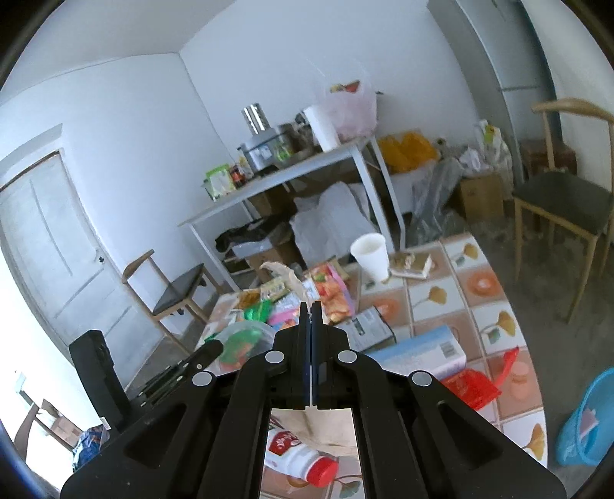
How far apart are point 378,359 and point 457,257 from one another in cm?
28.3

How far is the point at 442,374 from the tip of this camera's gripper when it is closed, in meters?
0.216

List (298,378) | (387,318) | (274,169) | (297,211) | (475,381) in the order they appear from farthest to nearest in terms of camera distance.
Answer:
(297,211)
(274,169)
(387,318)
(475,381)
(298,378)

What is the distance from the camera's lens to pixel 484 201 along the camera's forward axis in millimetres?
1108

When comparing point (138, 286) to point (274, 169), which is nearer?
point (274, 169)

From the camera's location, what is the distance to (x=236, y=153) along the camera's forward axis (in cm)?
242.2

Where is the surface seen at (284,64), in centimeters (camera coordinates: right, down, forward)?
(-26.0, -175.3, 168.4)

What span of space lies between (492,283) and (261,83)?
2.447 meters

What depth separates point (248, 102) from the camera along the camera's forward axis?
2.025 meters

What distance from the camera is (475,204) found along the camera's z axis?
3.720ft

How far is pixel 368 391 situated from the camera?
0.061m

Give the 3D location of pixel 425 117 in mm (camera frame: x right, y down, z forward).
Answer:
(939, -1125, 1577)

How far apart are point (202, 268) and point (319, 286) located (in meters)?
1.186

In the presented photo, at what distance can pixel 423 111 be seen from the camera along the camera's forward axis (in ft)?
5.104

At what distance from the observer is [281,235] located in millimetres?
1495

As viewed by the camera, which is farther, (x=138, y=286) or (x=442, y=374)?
(x=138, y=286)

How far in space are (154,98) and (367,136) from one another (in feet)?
7.504

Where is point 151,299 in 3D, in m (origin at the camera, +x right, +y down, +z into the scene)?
(-1.185, 0.348, 1.418)

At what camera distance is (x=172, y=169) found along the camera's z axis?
1.832 meters

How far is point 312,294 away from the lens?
1.530 ft

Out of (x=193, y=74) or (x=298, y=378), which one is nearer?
(x=298, y=378)

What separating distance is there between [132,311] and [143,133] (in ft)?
5.236

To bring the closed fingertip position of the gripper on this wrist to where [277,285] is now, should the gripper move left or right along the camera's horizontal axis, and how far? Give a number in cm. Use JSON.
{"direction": "left", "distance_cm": 9.5}

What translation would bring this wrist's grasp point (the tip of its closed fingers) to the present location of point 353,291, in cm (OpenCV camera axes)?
(8.5, 4.7, 36.1)

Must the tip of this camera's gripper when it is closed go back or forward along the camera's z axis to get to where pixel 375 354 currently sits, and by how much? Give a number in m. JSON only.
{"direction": "forward", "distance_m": 0.169}

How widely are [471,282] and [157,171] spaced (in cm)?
228.2

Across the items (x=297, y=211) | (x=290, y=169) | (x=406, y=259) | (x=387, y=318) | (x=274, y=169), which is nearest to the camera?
(x=387, y=318)
